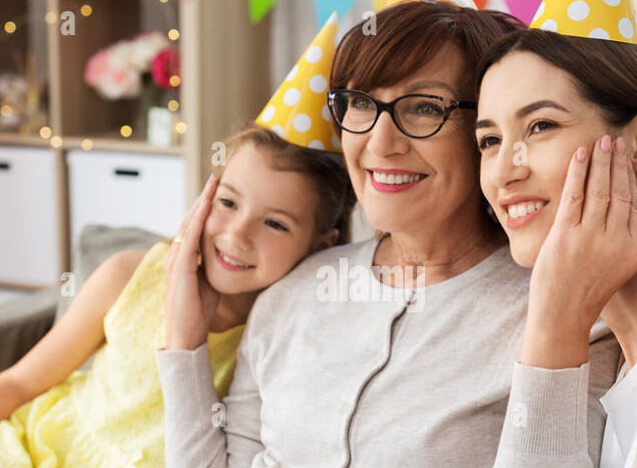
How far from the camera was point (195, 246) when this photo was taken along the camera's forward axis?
1609 mm

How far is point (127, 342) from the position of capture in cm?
176

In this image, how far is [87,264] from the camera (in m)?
2.12

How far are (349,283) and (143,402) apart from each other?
1.27 feet

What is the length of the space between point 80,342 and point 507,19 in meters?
0.82

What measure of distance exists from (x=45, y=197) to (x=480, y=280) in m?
2.38

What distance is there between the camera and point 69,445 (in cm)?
178

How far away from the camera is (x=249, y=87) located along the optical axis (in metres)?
3.53

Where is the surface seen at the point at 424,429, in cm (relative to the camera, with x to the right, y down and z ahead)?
(12, 21, 132)

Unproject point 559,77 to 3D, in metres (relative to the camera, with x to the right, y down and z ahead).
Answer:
(0.23, -0.15, 1.17)

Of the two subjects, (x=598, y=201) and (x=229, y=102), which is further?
(x=229, y=102)

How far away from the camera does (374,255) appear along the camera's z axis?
1.54 metres

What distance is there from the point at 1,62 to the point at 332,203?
2469mm

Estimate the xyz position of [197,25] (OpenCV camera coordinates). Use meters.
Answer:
(-0.32, -0.54, 3.27)

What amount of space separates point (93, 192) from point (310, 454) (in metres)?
2.23

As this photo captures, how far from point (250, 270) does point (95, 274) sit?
36 centimetres

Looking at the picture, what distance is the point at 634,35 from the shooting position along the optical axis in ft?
3.95

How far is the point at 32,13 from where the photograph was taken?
382 cm

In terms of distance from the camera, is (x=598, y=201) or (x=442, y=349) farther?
(x=442, y=349)

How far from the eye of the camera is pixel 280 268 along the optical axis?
5.23 ft

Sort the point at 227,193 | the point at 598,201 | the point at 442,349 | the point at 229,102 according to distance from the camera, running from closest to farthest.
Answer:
1. the point at 598,201
2. the point at 442,349
3. the point at 227,193
4. the point at 229,102

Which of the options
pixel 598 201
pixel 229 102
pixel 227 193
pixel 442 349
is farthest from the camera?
pixel 229 102

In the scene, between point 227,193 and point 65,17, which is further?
point 65,17
